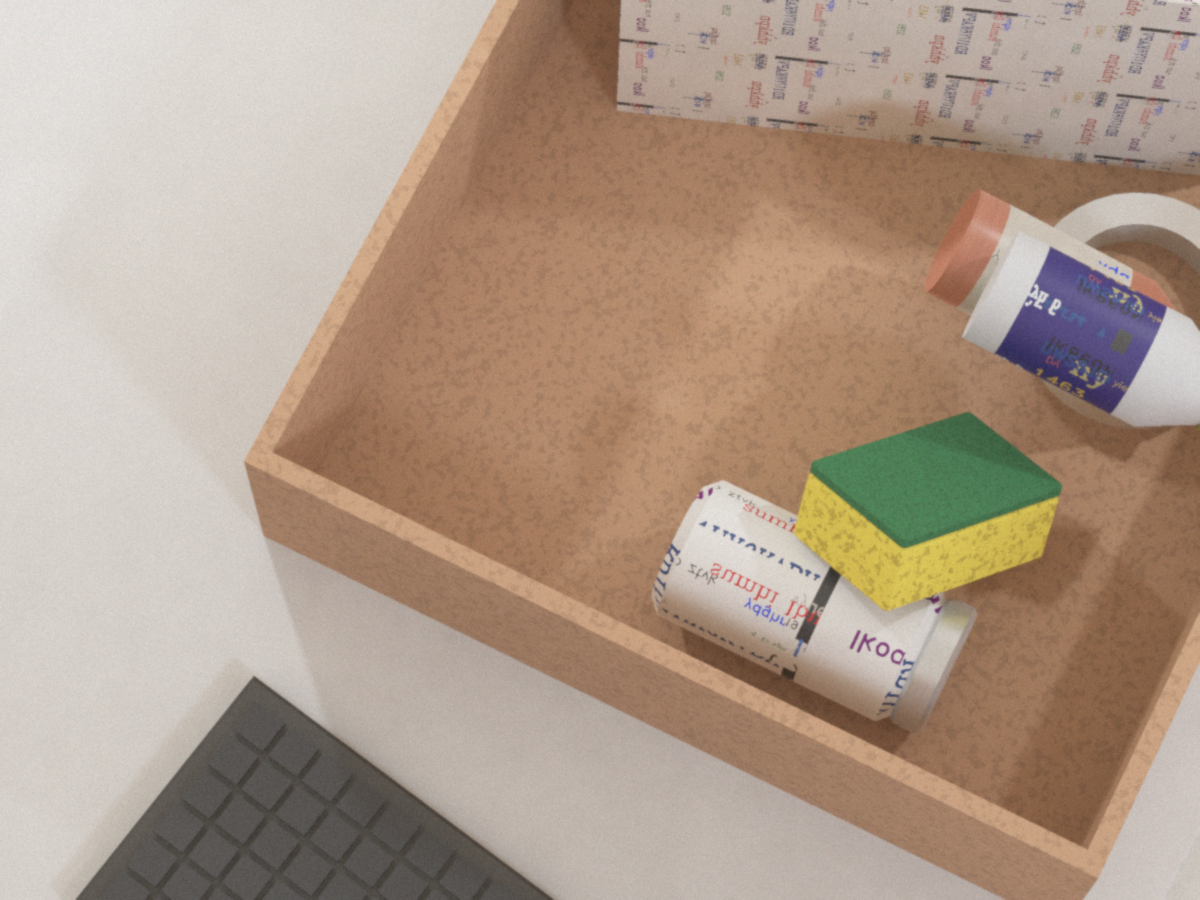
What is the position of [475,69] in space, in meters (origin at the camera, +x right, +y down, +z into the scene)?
(-0.055, -0.167, 1.753)

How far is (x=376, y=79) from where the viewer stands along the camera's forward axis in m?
1.880

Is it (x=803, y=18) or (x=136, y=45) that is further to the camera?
(x=136, y=45)

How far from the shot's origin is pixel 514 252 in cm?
185.3

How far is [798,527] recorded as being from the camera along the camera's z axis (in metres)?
1.746

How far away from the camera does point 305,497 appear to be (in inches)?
67.24

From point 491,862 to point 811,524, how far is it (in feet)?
0.674

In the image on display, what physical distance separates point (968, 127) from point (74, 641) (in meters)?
0.472

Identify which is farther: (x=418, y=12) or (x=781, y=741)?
(x=418, y=12)

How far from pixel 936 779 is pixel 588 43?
42.1cm

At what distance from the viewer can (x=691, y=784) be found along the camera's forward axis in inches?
70.29

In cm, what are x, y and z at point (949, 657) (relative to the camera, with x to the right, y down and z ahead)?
(15.2, 9.0, 173.4)

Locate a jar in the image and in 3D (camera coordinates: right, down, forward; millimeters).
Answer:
[804,611], at (89, 70, 1739)

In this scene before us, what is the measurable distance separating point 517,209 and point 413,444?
12.3 centimetres

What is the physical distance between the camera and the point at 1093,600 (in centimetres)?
180.9

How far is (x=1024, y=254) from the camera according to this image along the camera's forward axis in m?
1.718

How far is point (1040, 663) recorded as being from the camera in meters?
1.800
